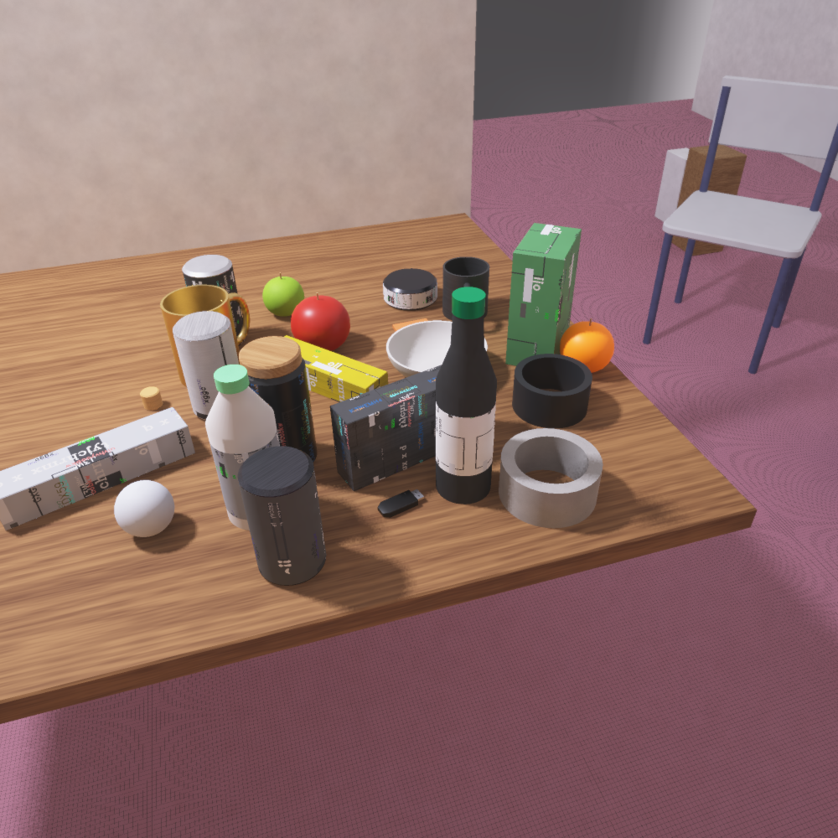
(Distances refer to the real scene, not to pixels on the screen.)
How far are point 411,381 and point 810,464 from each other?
5.780ft

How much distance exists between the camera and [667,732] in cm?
143.0

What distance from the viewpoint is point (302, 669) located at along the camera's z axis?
61.43 inches

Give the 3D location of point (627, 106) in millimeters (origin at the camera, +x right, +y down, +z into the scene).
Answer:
(1611, -2415, 5444)

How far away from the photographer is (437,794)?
4.394ft

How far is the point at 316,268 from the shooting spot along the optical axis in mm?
1218

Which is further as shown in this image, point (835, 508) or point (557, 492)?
point (835, 508)

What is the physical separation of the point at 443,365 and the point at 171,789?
114.1 cm

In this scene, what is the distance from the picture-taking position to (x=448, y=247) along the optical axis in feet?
4.199

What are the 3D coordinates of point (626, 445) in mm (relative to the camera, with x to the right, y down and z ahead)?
(242, 31, 821)

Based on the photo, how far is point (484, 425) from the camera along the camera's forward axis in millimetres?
691

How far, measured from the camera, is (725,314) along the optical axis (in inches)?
110.47

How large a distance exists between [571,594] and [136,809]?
1.030 metres

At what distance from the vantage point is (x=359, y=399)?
743 millimetres

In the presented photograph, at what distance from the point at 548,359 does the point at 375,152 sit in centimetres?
62.8

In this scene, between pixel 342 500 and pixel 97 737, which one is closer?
pixel 342 500

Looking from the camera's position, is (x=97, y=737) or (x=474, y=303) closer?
(x=474, y=303)

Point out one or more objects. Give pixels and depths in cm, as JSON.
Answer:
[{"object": "bottle", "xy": [465, 405], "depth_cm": 66.9}]
